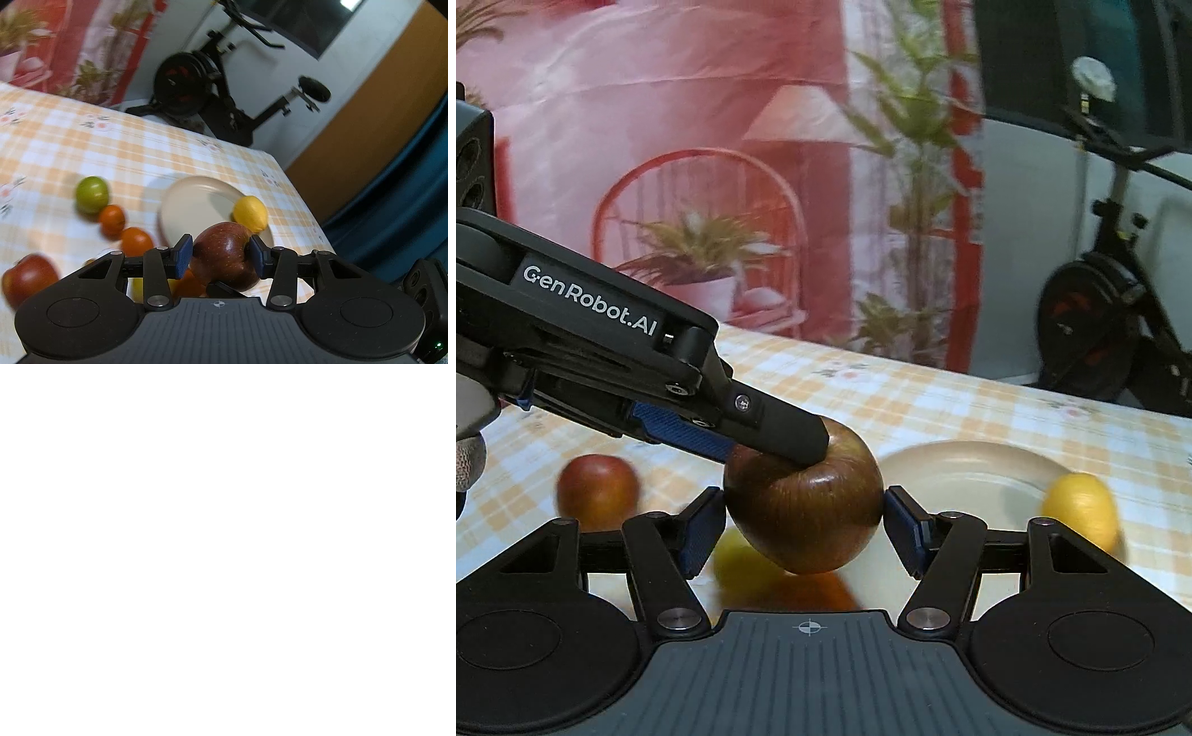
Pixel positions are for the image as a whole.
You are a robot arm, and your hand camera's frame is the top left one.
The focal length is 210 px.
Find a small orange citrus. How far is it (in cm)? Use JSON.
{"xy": [112, 219], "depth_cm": 21.1}
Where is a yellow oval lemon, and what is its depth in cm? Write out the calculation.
Pixel: (250, 213)
Endpoints: (235, 203), (268, 224)
Span in the image = sqrt((268 - 235)^2 + (224 - 203)^2) = 39 px
Actual span: about 6.4 cm
Distance from the camera = focal length * actual span / span in the image = 210 * 6.4 / 39 = 34.5 cm
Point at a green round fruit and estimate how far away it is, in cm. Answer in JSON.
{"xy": [92, 194], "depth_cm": 20.6}
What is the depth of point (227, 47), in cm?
105.0
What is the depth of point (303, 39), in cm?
111.2
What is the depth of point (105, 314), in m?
0.048
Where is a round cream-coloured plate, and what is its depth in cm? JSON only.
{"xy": [193, 207], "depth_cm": 32.4}
